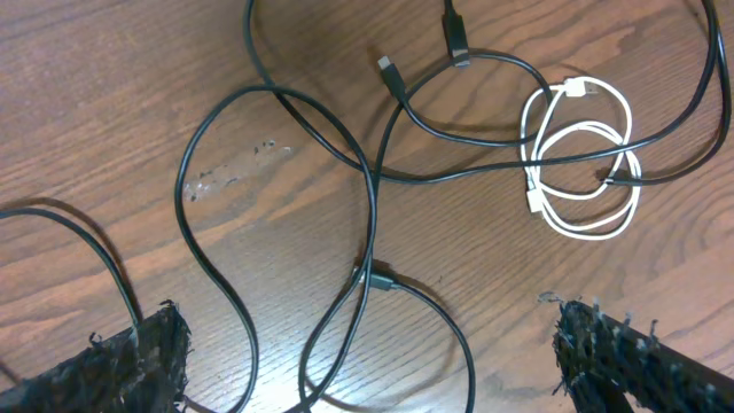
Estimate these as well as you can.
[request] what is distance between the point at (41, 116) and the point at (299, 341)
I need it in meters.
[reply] 0.242 m.
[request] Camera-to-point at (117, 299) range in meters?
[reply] 0.259 m.
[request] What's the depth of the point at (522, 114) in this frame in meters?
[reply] 0.298 m.
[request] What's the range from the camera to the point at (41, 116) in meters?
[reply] 0.258 m.
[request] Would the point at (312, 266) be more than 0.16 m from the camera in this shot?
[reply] Yep.
